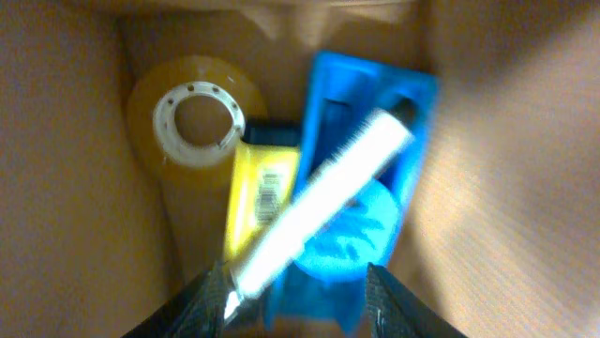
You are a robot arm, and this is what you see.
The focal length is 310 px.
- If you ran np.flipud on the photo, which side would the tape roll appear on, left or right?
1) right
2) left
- 2
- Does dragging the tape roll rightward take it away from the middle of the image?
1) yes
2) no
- 2
